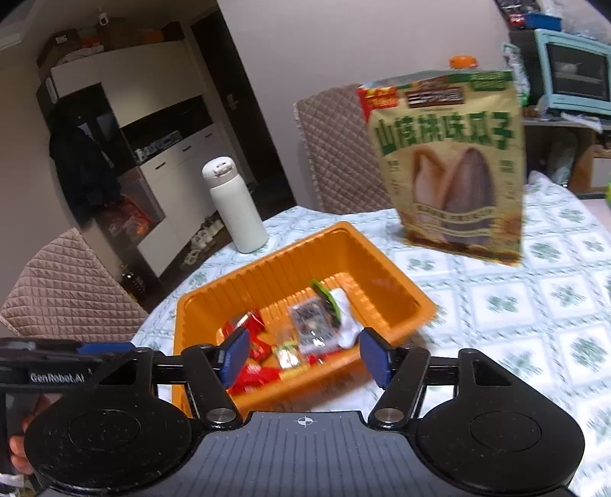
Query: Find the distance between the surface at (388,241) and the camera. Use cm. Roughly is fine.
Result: 45 cm
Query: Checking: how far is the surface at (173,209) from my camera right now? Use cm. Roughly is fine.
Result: 221 cm
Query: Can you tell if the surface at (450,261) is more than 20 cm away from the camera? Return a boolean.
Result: true
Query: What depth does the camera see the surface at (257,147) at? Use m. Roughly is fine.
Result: 2.98 m
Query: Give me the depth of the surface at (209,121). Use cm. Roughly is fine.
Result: 267 cm
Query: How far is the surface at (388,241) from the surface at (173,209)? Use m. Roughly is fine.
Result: 2.21 m
